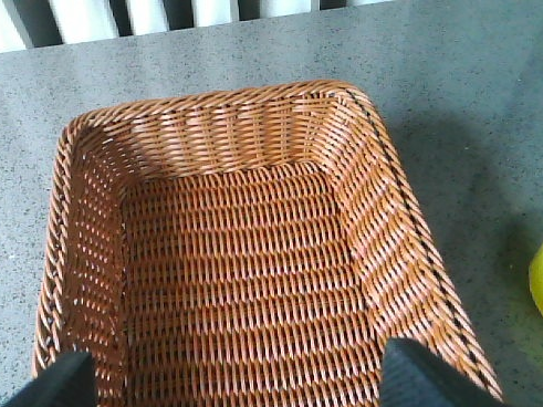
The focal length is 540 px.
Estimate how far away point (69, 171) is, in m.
0.39
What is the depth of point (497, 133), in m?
0.49
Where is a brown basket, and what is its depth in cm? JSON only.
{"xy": [242, 251], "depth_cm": 41.0}
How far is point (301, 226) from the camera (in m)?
0.42
